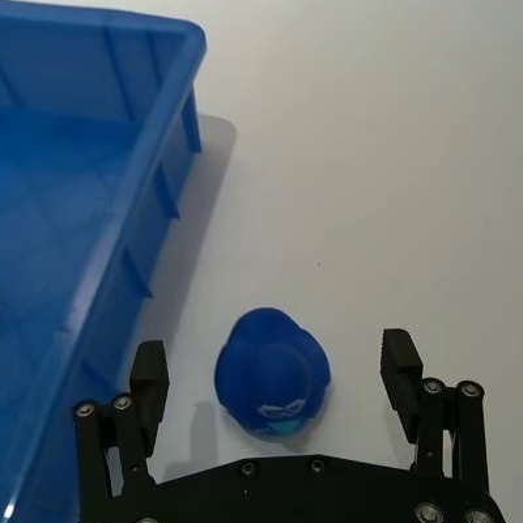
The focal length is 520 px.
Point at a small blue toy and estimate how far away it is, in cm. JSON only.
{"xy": [272, 368], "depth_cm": 18.9}
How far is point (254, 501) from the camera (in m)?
0.10
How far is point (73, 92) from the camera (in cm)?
30.0
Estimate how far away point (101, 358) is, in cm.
20.4
